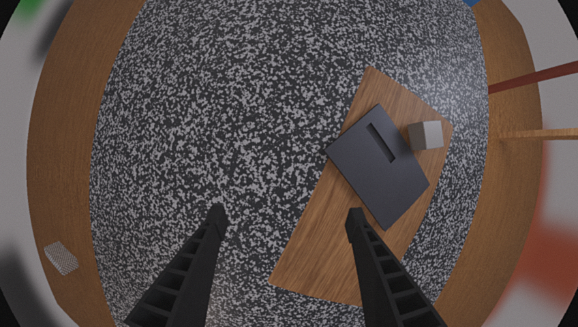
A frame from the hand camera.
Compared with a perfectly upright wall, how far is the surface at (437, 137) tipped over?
90°
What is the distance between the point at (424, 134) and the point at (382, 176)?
10 cm
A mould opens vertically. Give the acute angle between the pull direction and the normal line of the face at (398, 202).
0°
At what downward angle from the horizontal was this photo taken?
87°
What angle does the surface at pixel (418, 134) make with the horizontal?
90°
